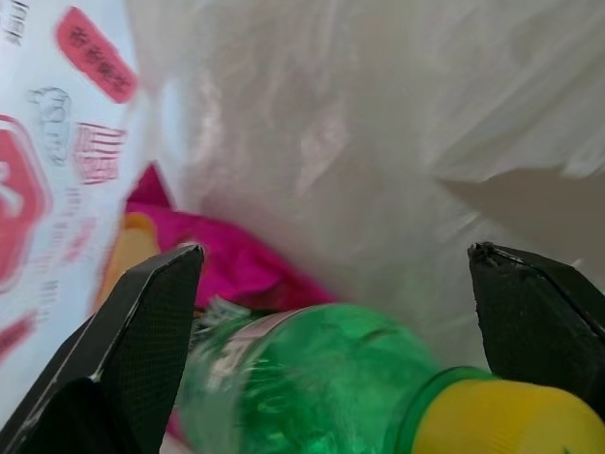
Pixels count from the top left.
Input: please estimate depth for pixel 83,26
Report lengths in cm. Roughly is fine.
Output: The z-distance from the camera to pixel 83,26 is 15cm.
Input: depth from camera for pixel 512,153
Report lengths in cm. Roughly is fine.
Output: The camera sees pixel 512,153 at a depth of 11cm.
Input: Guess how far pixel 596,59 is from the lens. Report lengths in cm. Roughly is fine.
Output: The camera is separated from pixel 596,59 by 9cm.
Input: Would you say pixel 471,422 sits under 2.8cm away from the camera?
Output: nope
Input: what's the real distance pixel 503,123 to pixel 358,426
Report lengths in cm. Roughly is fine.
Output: The 3D distance between pixel 503,123 and pixel 358,426 comes to 9cm.
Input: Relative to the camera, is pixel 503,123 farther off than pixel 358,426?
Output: yep
